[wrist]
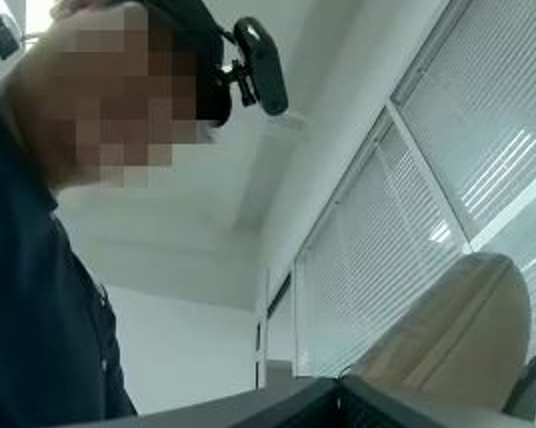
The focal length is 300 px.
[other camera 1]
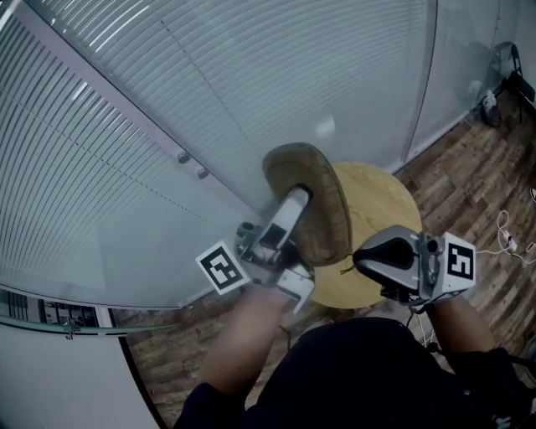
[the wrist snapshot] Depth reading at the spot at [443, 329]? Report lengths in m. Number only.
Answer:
0.11
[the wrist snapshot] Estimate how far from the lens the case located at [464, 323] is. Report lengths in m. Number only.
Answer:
0.11
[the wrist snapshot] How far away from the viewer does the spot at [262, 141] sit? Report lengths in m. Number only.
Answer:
2.36
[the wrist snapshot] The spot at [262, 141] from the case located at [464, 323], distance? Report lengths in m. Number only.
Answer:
2.34
